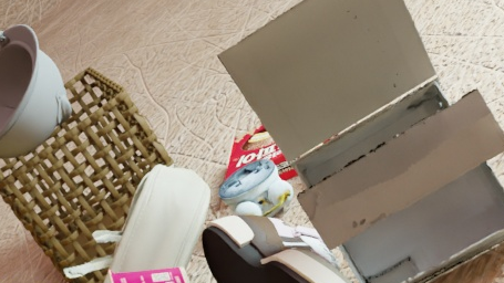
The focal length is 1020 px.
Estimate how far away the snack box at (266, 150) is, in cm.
141.2
